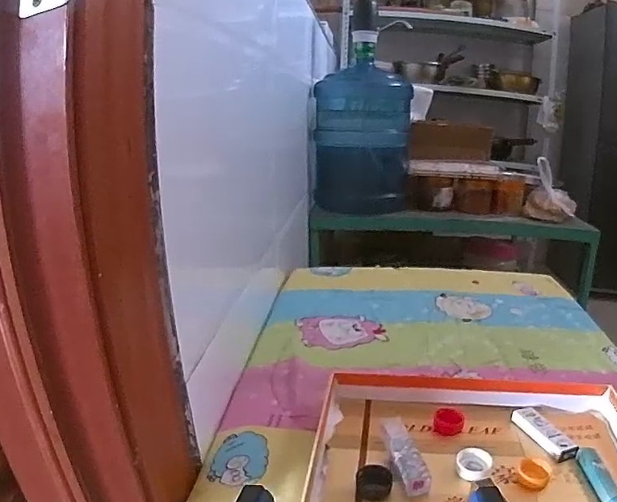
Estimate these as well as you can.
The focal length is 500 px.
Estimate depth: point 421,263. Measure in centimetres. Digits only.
206.5
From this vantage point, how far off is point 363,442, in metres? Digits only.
0.417
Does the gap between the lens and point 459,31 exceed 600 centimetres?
no
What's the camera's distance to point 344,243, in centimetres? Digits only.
211.8
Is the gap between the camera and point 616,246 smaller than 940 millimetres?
no
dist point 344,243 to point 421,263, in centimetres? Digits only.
33.6
